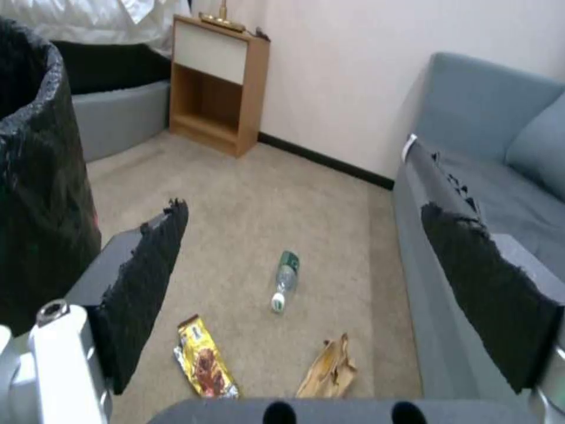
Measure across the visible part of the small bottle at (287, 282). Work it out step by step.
Real size ≈ 5.9 cm
Edges: (275, 280), (296, 284)
Apparent size = √((296 - 275)² + (284 - 280)²) = 21 px
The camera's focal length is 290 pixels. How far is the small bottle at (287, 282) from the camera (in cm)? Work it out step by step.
Depth = focal length × real size / apparent size = 290 × 5.9 / 21 = 81.5 cm
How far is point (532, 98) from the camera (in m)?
1.218
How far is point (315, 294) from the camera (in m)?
0.818
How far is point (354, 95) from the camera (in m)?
1.555
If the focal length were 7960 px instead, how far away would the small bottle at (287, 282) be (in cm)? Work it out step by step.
Depth = focal length × real size / apparent size = 7960 × 5.9 / 21 = 2236.4 cm
